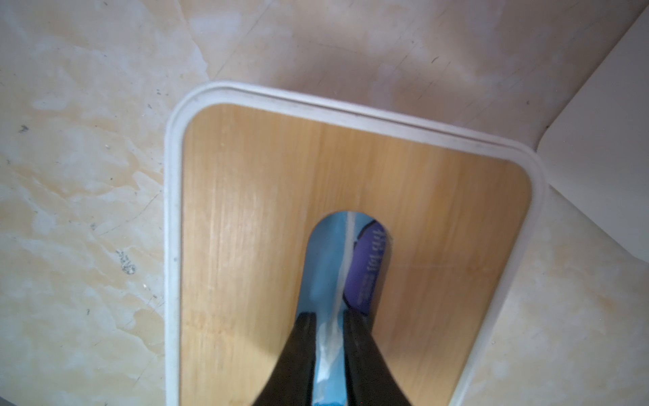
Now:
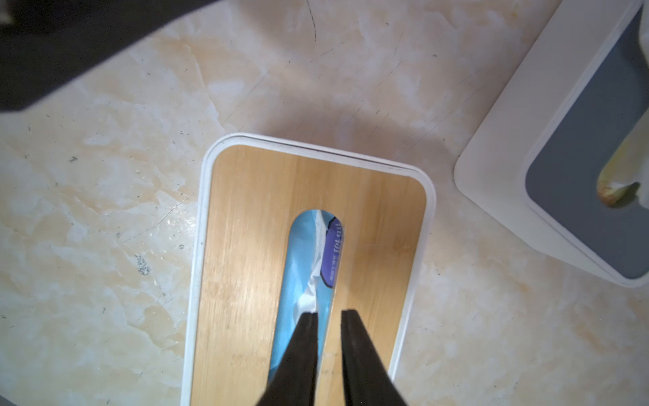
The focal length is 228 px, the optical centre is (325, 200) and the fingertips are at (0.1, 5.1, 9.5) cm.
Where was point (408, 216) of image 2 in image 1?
[497, 223]
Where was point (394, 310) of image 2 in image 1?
[456, 355]
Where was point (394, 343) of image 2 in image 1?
[451, 398]
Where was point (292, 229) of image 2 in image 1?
[311, 241]
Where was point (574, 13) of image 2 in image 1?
out of view
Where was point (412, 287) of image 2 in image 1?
[490, 326]
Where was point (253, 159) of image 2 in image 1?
[248, 128]
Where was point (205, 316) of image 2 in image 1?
[189, 354]
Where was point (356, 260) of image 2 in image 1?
[407, 286]
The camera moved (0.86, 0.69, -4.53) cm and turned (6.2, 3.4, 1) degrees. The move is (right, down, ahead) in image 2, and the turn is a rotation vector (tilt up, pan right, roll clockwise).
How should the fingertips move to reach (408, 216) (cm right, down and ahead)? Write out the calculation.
Same point in image 1: (497, 223)
Lens distortion: small
Without the rotation = (497, 223) rotated by (-6.2, -3.4, -1) degrees = (480, 244)
Shift in x = 480 - 408 = 72 px
Pixels from centre = 480 - 325 = 155 px
Depth = (focal length * move right - pixels from centre * move ahead) / shift = (228 * 0.86 - 155 * (-4.53)) / 72 = (196.08 - (-702.15)) / 72 = 898.23 / 72 = 12.5 cm
Right of the camera = (x - centre x) * depth / focal length = (408 - 325) * 12.5 / 228 = 4.6 cm
Down from the camera = (y - centre y) * depth / focal length = (216 - 200) * 12.5 / 228 = 0.9 cm
Offset = (right, down, depth) - fingertips = (4.6, 0.9, 12.5) - (0.1, 5.1, 9.5) = (4.5, -4.2, 3.0) cm
Between the fingers? no
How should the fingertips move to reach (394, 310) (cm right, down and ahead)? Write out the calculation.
Same point in image 1: (456, 355)
Lens distortion: small
Without the rotation = (456, 355) rotated by (-6.2, -3.4, -1) degrees = (451, 385)
Shift in y = 385 - 310 = 75 px
Pixels from centre = 385 - 200 = 185 px
Depth = (focal length * move down - pixels from centre * move ahead) / shift = (228 * 0.69 - 185 * (-4.53)) / 75 = (157.32 - (-838.05)) / 75 = 995.37 / 75 = 13.3 cm
Right of the camera: about 4.0 cm
Down from the camera: about 6.0 cm
Offset = (right, down, depth) - fingertips = (4.0, 6.0, 13.3) - (0.1, 5.1, 9.5) = (3.9, 0.9, 3.8) cm
Between the fingers? no
